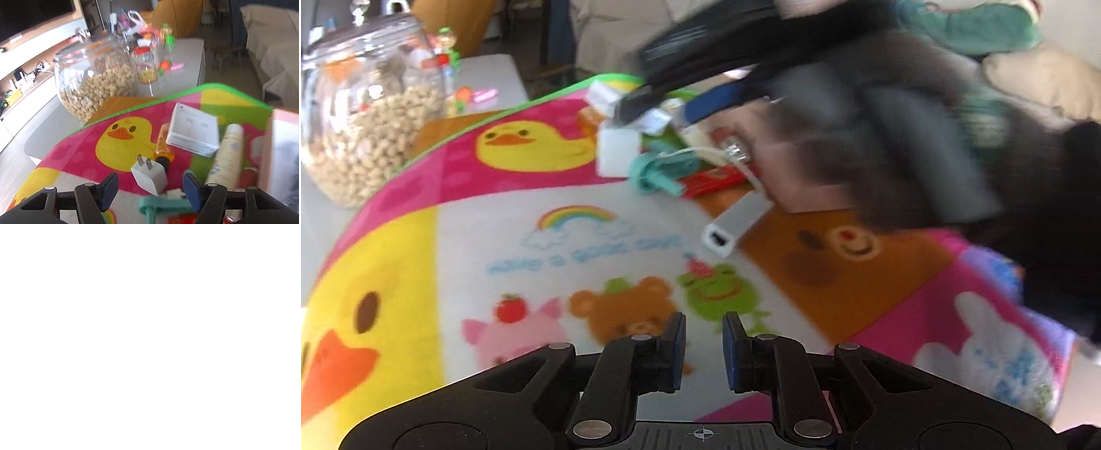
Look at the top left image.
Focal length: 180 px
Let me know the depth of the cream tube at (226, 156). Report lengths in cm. 21.4 centimetres
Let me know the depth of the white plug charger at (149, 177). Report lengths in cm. 18.8 centimetres
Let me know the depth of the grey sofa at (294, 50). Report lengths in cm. 71.1 centimetres
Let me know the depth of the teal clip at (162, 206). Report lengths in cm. 18.4 centimetres
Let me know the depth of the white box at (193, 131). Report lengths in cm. 23.9 centimetres
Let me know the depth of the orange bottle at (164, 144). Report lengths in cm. 25.3 centimetres
